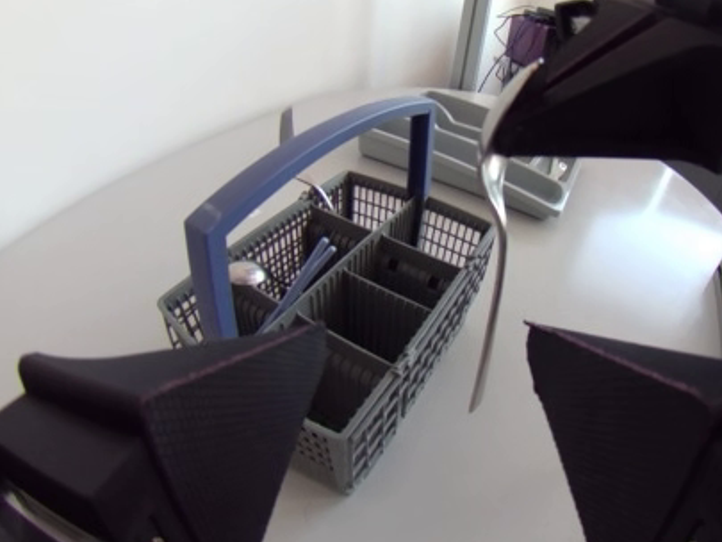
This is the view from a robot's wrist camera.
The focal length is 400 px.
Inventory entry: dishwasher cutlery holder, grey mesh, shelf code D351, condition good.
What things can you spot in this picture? A cutlery basket, a grey tray, metal utensils, black grippers and a white table.
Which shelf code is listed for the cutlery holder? The shelf code listed is D351.
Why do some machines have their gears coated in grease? Grease reduces friction and wear between the gear teeth as they turn.
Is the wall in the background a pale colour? Yes, the wall is white or nearly white.
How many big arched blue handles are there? Just one.
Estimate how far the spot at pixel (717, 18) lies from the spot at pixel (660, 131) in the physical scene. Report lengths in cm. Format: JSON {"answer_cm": 5.3}
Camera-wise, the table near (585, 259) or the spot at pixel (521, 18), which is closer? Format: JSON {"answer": "table near (585, 259)"}
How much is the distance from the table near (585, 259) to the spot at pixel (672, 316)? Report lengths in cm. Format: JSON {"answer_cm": 14.2}
